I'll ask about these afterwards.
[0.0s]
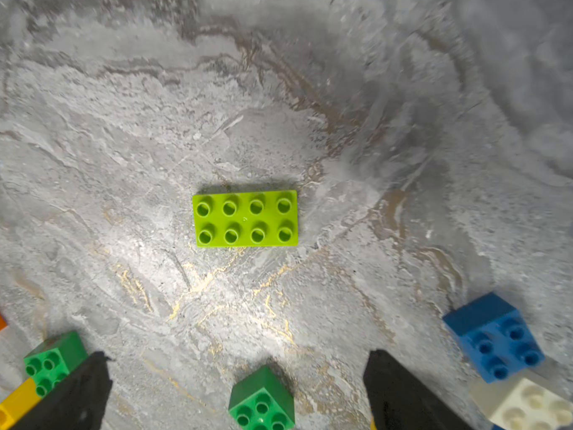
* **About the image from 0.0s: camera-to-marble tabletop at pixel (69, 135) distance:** 16.4 cm
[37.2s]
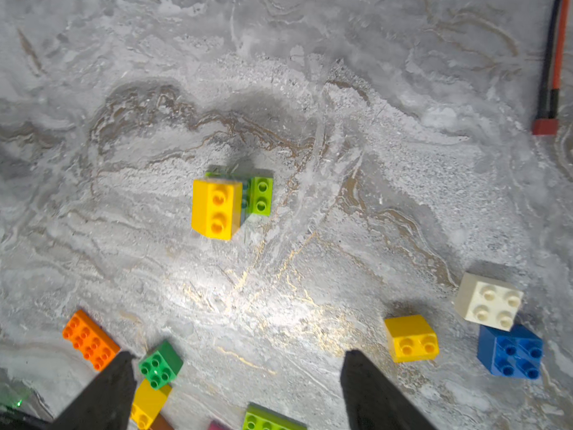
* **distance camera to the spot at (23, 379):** 31.3 cm
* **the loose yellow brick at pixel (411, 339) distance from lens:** 25.0 cm
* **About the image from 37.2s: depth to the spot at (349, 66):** 24.5 cm
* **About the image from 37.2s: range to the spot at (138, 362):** 30.0 cm
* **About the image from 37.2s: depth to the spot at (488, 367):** 26.4 cm
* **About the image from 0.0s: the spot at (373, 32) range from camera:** 16.1 cm
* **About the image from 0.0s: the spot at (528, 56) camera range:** 16.7 cm
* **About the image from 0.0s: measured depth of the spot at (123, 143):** 16.7 cm
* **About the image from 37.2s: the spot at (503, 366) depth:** 25.4 cm
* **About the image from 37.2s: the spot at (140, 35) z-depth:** 24.5 cm
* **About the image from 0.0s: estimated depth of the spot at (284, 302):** 19.2 cm
